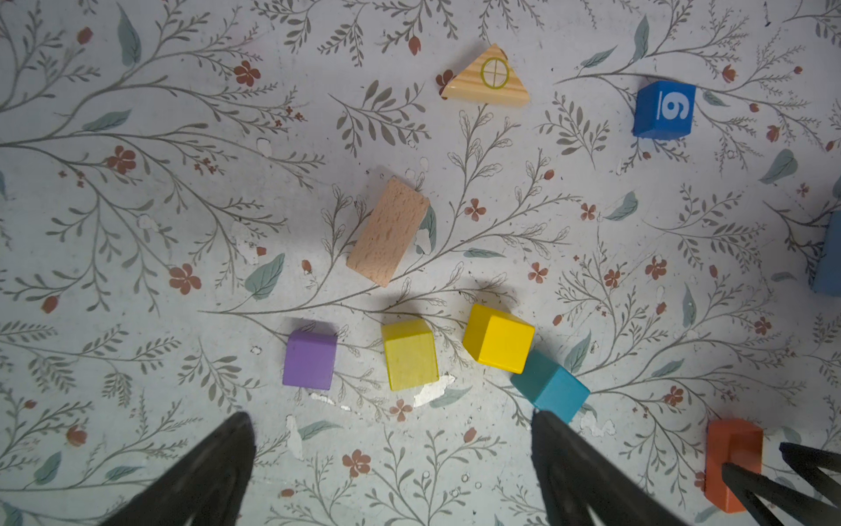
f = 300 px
If the arm adds an item to the right end of the row formed by the yellow cube @ (x=497, y=335) and the purple cube @ (x=311, y=349), which one does it go next to, the purple cube @ (x=311, y=349) or the yellow cube @ (x=497, y=335)?
=> The yellow cube.
With only rightward moves allowed in the camera's view, which of the purple cube @ (x=311, y=349) or the wooden triangle @ (x=489, y=83) should be moved to close the gap between them?
=> The purple cube.
Is the gripper's left side, from the camera's view, the side facing the blue cube @ (x=664, y=99)?
=> No.
If the goal is to get the blue cube @ (x=664, y=99) nearer the photo's vertical midline, should I tap its left or right side?
=> Right.
From the camera's view, which side of the gripper is the yellow cube @ (x=497, y=335) not on, left or right?
=> Left.
